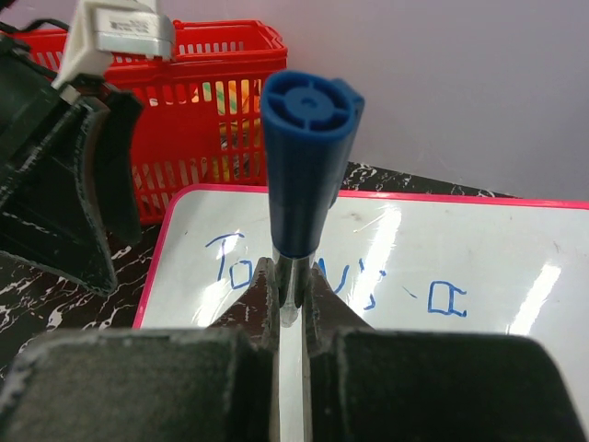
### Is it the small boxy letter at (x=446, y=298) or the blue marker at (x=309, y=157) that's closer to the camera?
the blue marker

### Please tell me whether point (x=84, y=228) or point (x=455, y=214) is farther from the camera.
point (x=455, y=214)

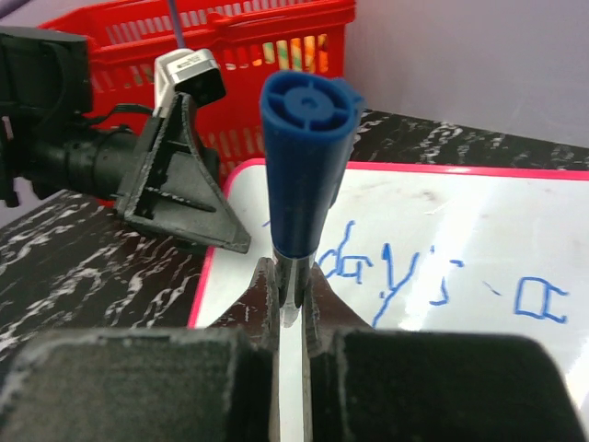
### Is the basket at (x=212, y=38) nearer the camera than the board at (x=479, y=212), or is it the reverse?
the board

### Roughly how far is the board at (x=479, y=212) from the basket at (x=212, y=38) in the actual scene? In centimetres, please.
about 32.0cm

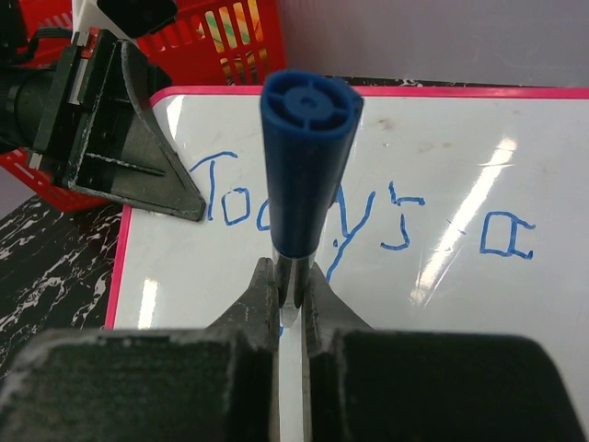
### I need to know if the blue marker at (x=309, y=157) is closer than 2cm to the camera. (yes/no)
no

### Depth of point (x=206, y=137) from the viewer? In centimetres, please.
about 22.7cm

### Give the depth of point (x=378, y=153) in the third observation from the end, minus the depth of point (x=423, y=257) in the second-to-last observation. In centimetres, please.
45.5cm

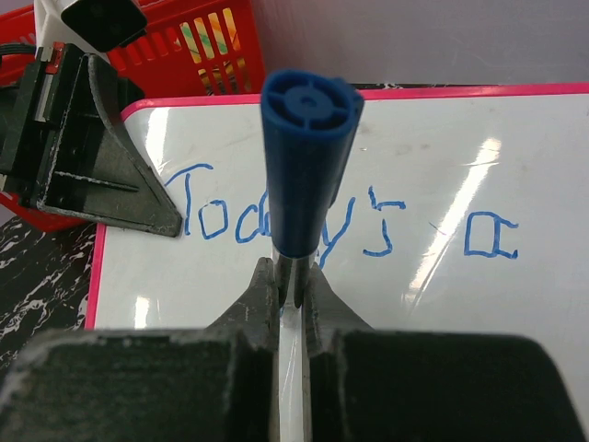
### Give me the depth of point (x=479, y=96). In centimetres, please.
about 19.7cm

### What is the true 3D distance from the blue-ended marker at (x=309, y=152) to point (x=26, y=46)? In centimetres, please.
about 26.4cm

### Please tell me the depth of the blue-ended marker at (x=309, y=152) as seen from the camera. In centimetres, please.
about 4.9cm

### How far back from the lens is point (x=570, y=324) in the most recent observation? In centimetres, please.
about 17.1cm

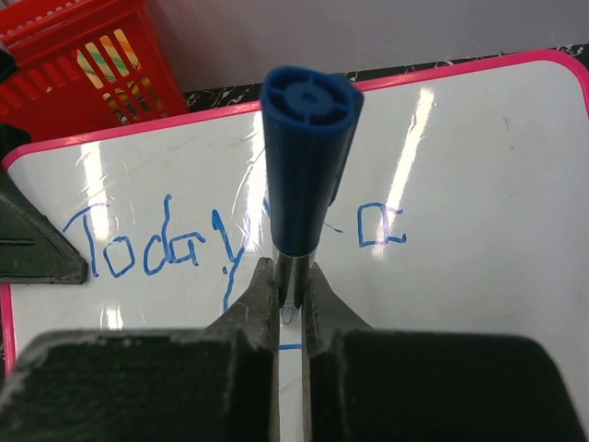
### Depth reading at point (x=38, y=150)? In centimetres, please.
about 22.1cm

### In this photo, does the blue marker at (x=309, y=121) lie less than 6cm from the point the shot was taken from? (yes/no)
yes

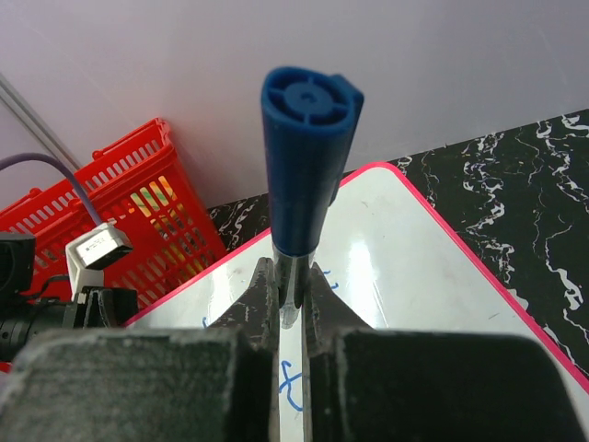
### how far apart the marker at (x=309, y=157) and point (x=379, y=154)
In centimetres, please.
about 67.3cm

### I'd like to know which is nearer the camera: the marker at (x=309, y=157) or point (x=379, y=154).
the marker at (x=309, y=157)

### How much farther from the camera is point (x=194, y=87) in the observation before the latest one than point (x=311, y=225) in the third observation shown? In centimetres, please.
63.3cm

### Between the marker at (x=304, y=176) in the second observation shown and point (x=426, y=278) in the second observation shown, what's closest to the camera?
the marker at (x=304, y=176) in the second observation shown

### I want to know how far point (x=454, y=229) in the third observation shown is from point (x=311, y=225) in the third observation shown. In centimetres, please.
about 15.3cm

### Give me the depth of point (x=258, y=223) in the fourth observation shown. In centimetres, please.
about 20.7cm

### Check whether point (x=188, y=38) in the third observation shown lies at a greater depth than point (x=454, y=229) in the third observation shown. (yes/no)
yes

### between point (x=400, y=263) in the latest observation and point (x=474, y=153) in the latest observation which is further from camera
point (x=474, y=153) in the latest observation

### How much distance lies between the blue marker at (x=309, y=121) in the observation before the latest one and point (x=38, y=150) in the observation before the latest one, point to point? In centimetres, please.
about 24.1cm

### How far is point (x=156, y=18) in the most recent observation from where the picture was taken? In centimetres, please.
about 61.6cm

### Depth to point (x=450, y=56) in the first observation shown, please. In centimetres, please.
about 54.6cm

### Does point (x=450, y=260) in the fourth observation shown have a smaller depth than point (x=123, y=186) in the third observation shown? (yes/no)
yes

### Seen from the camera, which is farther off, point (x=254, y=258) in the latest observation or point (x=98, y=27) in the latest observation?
point (x=98, y=27) in the latest observation

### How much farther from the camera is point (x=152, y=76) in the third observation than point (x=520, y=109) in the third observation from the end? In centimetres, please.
5.4cm

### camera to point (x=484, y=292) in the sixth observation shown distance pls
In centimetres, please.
about 27.7cm

